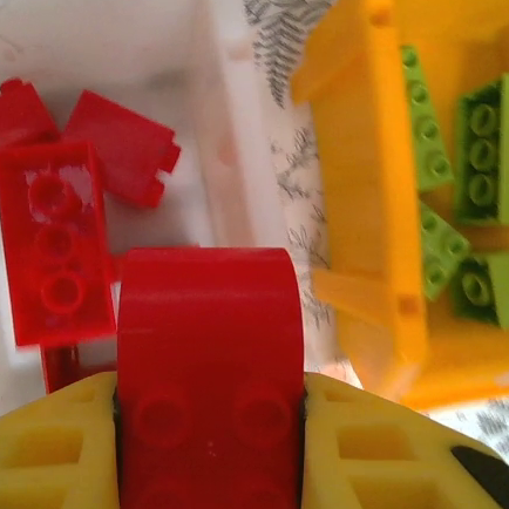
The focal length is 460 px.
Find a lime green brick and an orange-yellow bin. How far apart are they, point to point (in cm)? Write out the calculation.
Lime green brick: pixel (432, 161), depth ≈ 19.5 cm
Orange-yellow bin: pixel (483, 14), depth ≈ 20.0 cm
Gap in the image plane ≈ 7.1 cm
Depth gap = 20.0 - 19.5 = 0.5 cm
Total distance = √(gap in the image plane² + depth gap²) = √(7.1² + 0.5²) = 7.1 cm
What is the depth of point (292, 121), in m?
0.215
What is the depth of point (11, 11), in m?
0.135
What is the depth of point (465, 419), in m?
0.221
